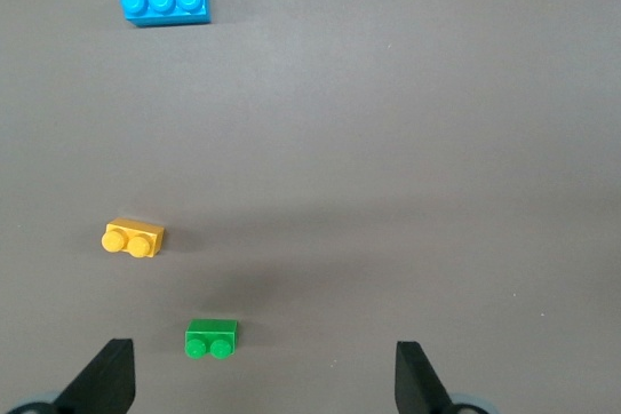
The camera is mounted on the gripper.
> Would the test x > width / 2 evaluate to true for the green two-stud brick @ <206, 335>?
Options: no | yes
no
> Which way should the camera pan to bring the green two-stud brick @ <206, 335> to the middle of the frame: right or left?
Options: right | left
left
> Pushing the yellow block @ <137, 238> rightward: does that bring it nearer the image centre?
Options: yes | no
yes
